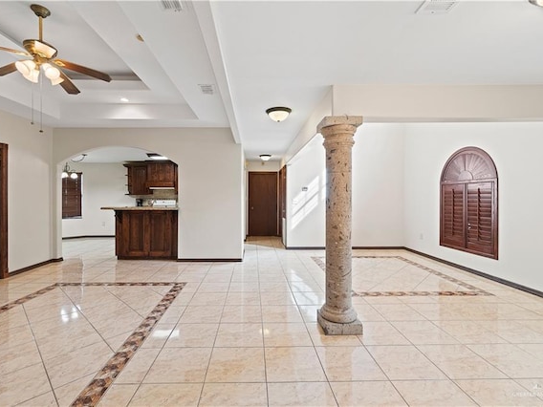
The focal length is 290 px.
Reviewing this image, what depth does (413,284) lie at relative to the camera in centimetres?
444

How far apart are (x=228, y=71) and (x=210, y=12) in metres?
0.90

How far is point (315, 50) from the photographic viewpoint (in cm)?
237

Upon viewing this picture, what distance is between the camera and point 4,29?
277 cm

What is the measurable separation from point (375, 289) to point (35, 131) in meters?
6.40

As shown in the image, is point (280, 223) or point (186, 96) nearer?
point (186, 96)

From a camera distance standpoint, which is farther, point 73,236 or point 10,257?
point 73,236

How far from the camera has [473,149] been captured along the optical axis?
5.12 meters

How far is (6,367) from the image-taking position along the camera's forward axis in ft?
6.86

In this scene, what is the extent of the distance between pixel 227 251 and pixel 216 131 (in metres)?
2.38

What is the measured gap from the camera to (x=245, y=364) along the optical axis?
7.32 ft

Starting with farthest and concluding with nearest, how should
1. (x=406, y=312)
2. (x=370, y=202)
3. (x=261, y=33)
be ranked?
(x=370, y=202), (x=406, y=312), (x=261, y=33)

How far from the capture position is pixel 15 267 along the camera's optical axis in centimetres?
460

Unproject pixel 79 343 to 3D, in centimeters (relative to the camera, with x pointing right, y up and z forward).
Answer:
(-170, -124, 247)

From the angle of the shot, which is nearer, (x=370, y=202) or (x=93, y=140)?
(x=93, y=140)

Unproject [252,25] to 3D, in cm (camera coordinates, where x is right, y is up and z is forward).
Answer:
(-14, 127, 204)

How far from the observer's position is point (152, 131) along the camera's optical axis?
5504 millimetres

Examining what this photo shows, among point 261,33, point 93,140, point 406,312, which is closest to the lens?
point 261,33

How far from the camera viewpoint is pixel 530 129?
163 inches

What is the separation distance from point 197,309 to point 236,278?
1.32 metres

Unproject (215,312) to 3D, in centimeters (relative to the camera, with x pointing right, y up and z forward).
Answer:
(-64, -123, 321)

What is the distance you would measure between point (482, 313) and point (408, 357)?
1559mm

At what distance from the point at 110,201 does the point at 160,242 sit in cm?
490
